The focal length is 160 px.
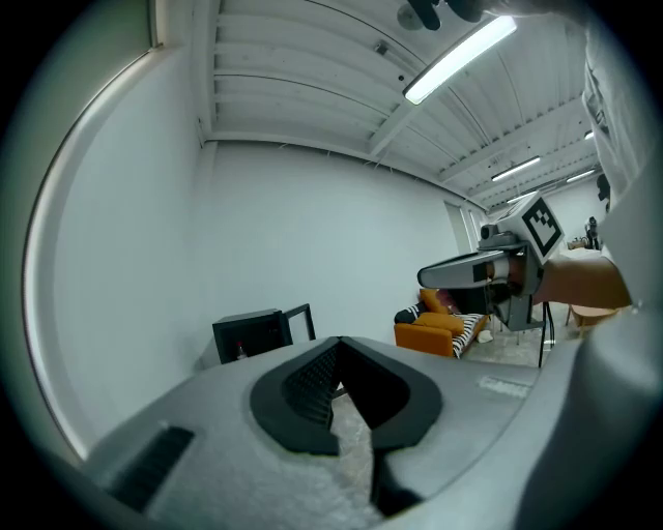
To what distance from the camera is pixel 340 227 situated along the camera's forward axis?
104.2 cm

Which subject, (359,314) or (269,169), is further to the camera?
(359,314)

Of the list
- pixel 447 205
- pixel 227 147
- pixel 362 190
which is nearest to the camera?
pixel 227 147

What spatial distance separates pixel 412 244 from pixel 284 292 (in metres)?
1.18

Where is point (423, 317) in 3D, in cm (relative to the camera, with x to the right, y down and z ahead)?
(78.9, 46.4, 121.2)

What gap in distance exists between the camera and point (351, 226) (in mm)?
1080

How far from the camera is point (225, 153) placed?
737 millimetres

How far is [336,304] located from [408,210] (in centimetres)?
111.1

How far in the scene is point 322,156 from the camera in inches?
39.97

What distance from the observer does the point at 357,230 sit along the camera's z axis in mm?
1101

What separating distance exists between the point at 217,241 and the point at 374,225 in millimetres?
1059

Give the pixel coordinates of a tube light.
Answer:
(455,56)

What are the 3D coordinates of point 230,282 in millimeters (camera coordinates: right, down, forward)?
(-545, 97, 750)

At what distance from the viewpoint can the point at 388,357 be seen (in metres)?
0.08

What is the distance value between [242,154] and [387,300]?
1463mm

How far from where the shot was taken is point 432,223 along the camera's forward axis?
5.043 feet

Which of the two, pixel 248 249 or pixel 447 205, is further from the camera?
pixel 447 205

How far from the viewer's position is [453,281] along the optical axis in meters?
0.15
